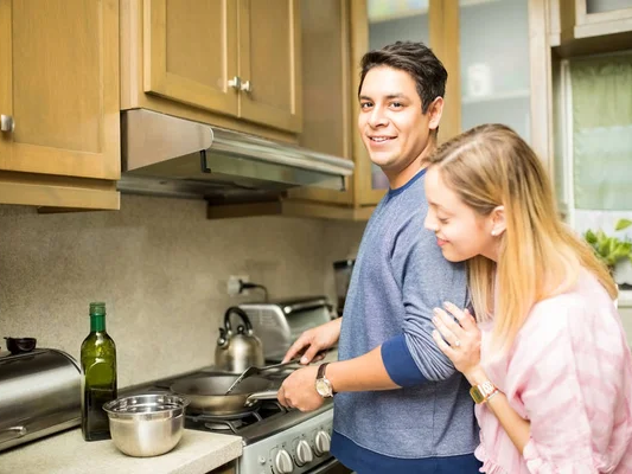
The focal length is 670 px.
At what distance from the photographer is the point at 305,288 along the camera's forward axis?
119 inches

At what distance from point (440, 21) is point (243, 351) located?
1.45 meters

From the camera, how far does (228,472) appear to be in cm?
147

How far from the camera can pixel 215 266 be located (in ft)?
7.93

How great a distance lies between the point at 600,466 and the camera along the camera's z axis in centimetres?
104

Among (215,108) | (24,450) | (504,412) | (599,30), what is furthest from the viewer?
(599,30)

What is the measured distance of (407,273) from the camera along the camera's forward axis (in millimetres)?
1281

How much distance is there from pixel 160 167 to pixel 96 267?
0.43 metres

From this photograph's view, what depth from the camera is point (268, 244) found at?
2754 mm

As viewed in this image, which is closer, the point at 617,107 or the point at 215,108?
the point at 215,108

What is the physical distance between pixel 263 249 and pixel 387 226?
1.41m

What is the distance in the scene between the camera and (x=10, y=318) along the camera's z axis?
162cm

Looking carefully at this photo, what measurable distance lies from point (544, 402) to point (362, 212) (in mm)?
1713

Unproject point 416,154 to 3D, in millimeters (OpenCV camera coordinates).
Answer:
(213, -174, 1416)

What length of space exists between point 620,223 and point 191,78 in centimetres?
182

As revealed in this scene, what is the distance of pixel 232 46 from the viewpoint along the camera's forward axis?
1.88 m

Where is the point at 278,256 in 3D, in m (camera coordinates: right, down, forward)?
(-0.16, 0.08, 2.82)

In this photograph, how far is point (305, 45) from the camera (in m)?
2.50

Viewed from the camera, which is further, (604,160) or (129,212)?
(604,160)

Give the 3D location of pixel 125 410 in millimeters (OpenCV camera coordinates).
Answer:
(-402, 366, 1403)

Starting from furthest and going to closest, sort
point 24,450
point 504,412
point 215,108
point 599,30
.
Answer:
point 599,30, point 215,108, point 24,450, point 504,412

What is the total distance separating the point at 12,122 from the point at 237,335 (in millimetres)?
1058

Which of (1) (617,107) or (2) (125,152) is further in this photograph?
(1) (617,107)
